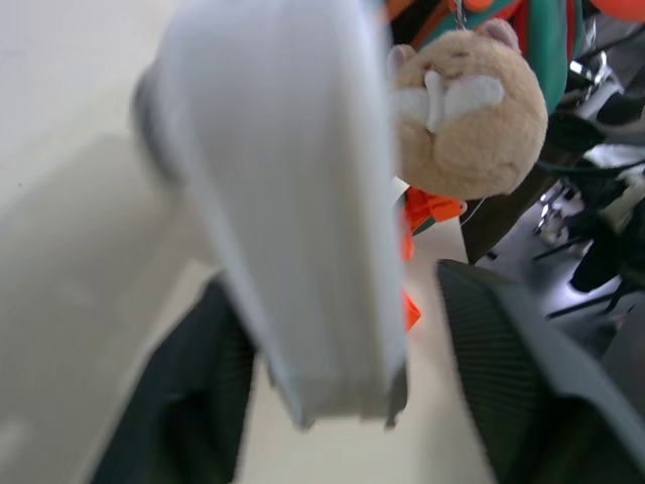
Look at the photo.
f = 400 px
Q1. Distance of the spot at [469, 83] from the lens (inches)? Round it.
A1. Close to 6 in.

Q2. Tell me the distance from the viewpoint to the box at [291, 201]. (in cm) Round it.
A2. The depth is 6 cm.

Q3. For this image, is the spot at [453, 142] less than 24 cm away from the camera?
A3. yes

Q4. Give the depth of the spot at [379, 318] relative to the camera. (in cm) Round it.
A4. It's roughly 7 cm from the lens.

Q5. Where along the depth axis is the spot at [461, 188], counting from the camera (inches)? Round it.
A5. 7 in.

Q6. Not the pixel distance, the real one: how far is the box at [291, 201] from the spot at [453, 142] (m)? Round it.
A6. I'd say 0.12 m.

